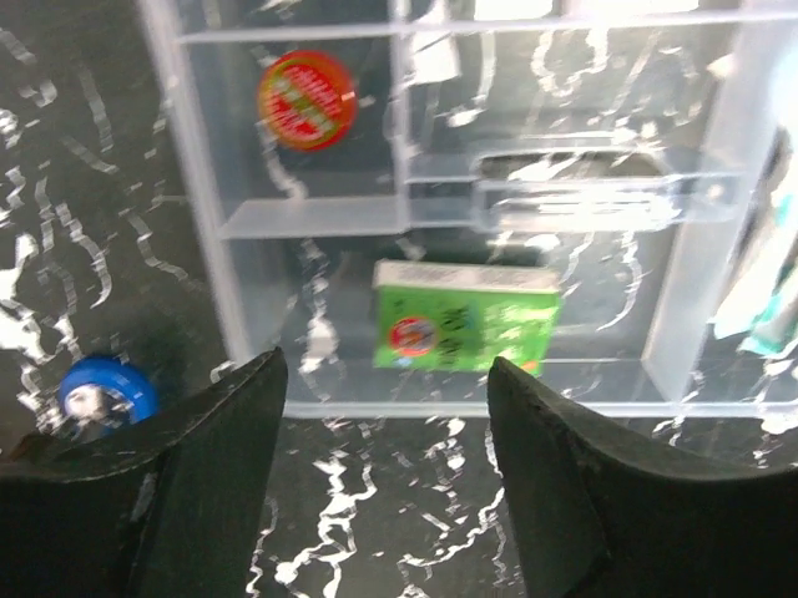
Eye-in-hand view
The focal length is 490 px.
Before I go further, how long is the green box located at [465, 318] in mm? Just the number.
55
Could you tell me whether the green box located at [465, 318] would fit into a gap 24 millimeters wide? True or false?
False.
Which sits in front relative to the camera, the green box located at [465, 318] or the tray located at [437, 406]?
green box
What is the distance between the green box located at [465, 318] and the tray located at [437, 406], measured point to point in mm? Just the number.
64
